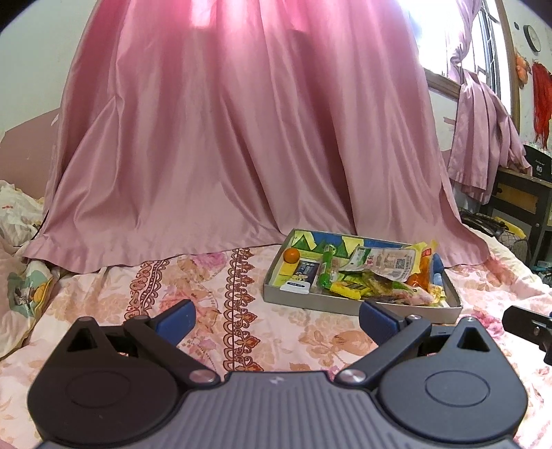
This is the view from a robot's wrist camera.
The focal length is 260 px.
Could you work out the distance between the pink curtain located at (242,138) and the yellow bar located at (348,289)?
roughly 43.0 cm

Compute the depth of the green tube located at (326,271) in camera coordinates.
roughly 43.0 cm

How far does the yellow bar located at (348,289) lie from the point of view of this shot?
roughly 38.6 cm

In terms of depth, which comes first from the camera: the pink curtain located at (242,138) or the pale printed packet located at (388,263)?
the pale printed packet

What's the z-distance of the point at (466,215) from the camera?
roughly 73.4 cm

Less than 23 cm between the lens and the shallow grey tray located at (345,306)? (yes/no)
no

